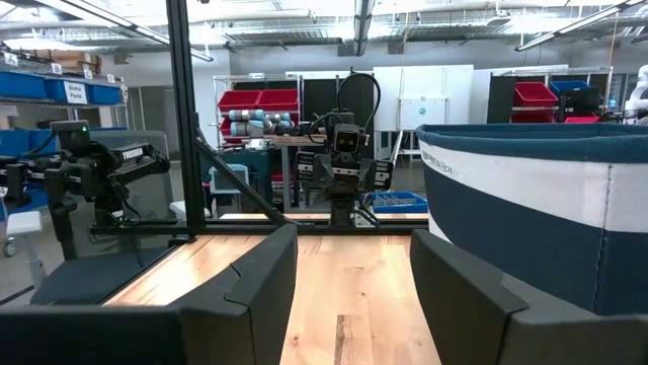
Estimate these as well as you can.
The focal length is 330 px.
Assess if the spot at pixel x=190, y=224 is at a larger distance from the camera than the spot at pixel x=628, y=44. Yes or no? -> no
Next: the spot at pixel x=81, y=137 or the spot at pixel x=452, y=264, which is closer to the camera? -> the spot at pixel x=452, y=264
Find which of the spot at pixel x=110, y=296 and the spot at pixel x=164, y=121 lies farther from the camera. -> the spot at pixel x=164, y=121
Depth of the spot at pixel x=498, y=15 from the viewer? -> 4728 mm
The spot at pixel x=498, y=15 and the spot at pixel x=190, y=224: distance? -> 5473 mm
